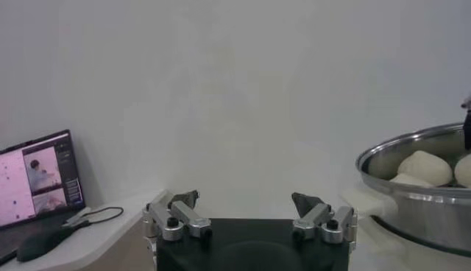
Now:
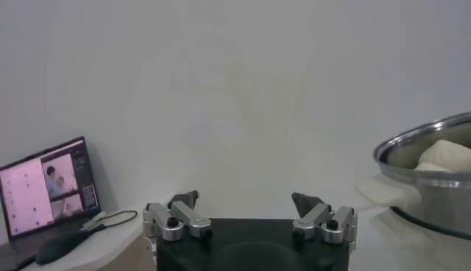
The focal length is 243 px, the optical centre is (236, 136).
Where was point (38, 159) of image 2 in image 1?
[20, 151]
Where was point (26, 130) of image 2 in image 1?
[6, 120]
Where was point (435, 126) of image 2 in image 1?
[413, 136]
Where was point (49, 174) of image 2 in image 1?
[33, 167]
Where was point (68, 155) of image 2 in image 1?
[52, 148]
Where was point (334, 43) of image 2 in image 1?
[325, 49]
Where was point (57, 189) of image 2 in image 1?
[40, 183]
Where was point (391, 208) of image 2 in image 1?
[371, 216]
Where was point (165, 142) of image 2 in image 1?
[154, 139]
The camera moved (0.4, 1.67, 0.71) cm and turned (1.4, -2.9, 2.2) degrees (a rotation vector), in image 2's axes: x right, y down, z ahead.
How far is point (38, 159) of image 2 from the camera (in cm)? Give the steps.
Match in image 1: (20, 151)
Lens distortion: small
Corrected for the turn = (20, 151) rotated by (-1.4, 2.9, -2.2) degrees = (41, 164)
Disparity in y = 164 - 159 = 5 px, too small to triangulate
Estimated depth ~ 80.1 cm
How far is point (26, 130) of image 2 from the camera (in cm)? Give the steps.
Match in image 1: (6, 120)
Lens distortion: small
Corrected for the turn = (6, 120) rotated by (-1.4, 2.9, -2.2) degrees = (28, 135)
Disparity in y = 135 - 130 = 5 px, too small to triangulate
Estimated depth ~ 84.3 cm
